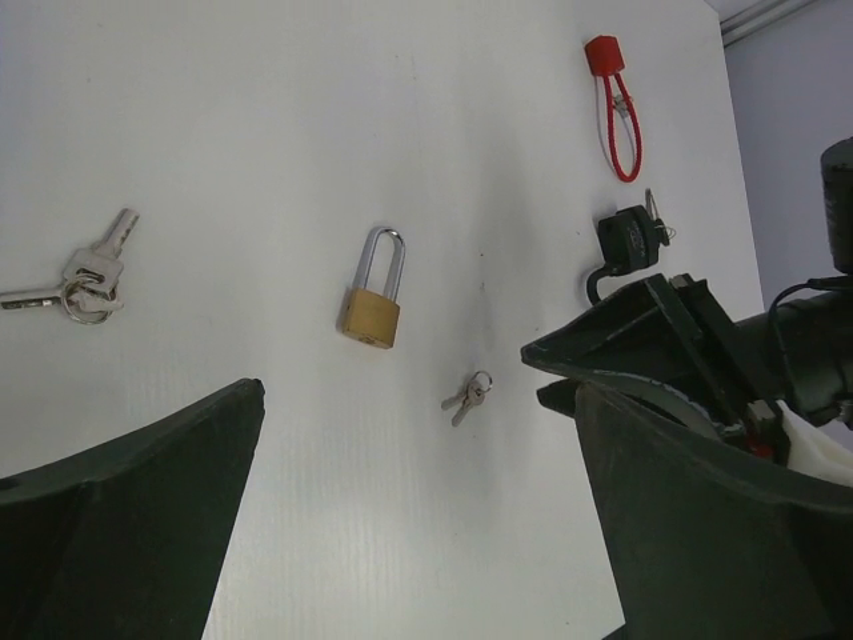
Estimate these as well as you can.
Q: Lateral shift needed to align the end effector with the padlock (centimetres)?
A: 2.8 centimeters to the left or so.
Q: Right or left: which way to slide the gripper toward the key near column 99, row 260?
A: It's left for the key near column 99, row 260.
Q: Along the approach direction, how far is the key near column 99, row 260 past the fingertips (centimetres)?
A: Approximately 7.7 centimeters.
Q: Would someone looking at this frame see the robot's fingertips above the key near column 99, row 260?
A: No.
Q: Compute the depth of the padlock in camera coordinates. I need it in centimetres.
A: Estimated at 28.5 centimeters.
